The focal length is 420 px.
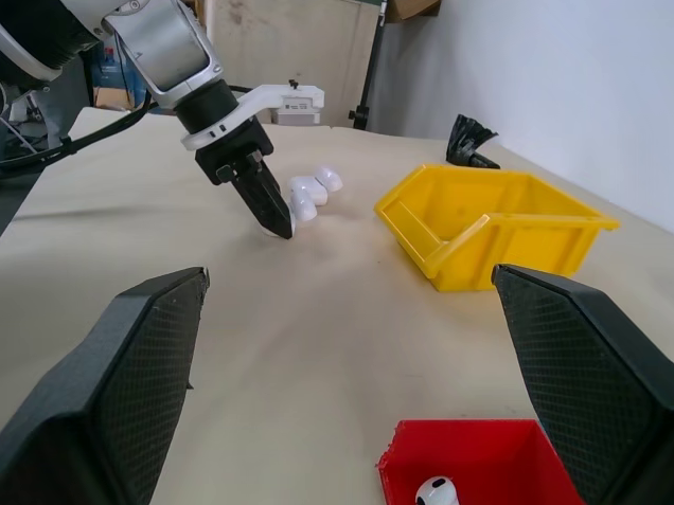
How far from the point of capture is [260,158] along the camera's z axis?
0.351m

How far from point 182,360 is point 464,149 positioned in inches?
28.93

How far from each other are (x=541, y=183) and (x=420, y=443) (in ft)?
1.219

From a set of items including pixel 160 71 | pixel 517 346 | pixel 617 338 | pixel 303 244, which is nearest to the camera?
pixel 617 338

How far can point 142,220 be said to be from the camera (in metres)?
0.391

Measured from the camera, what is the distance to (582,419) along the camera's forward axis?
2.73 inches

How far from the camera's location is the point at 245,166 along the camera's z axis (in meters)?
0.348

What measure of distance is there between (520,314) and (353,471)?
153mm

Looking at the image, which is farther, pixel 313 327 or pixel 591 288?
pixel 313 327

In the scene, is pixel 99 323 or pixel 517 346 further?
pixel 517 346

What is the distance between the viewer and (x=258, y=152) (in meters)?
0.347

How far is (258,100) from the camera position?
33.3cm

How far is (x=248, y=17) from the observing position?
1125 millimetres

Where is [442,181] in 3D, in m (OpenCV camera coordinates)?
(0.108, -0.072, 0.429)

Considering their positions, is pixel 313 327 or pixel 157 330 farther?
pixel 313 327

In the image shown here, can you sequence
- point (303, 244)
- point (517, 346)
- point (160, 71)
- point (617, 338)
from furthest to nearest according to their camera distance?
point (303, 244), point (160, 71), point (517, 346), point (617, 338)

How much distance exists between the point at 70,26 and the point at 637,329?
34.2cm

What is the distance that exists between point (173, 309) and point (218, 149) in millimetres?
281

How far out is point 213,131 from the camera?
0.320m

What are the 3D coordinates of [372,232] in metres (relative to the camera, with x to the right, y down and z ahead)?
(0.038, -0.021, 0.451)

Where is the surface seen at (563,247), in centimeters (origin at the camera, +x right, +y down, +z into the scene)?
(20.3, -0.5, 37.7)

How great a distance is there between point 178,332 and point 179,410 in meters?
0.016

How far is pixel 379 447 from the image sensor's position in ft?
0.723
